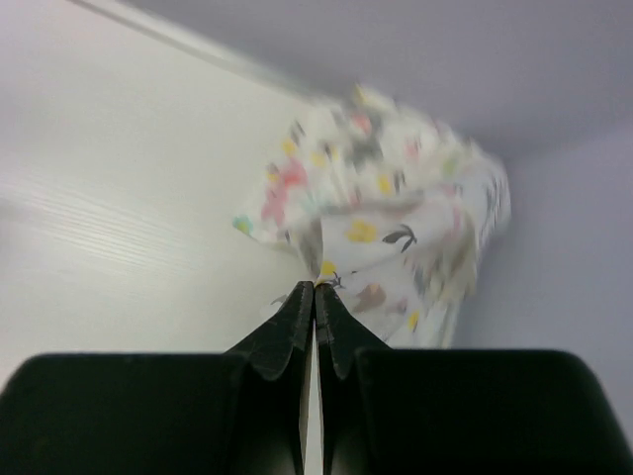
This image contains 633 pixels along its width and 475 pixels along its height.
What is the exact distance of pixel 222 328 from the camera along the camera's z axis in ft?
1.449

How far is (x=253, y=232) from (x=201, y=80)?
204 millimetres

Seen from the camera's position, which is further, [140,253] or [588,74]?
[140,253]

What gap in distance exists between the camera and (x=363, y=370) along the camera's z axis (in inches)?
1.27

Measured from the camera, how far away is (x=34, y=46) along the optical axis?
17.28 inches

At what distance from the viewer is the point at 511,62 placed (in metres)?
0.358

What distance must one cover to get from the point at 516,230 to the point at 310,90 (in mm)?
355

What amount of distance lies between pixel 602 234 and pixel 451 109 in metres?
0.221

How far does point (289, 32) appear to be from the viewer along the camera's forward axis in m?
0.410

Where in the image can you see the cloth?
[395, 217]

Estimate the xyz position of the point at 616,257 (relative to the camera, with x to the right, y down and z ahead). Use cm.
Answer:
(32.1, 2.3, 40.7)

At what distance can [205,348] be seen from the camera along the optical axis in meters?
0.432

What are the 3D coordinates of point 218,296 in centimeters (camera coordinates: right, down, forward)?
(-10.9, 6.9, 44.6)

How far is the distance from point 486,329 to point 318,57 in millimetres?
417

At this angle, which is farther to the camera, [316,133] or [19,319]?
[316,133]

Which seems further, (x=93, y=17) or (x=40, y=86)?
(x=93, y=17)

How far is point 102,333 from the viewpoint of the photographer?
405mm

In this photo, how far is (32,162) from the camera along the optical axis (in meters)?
0.416
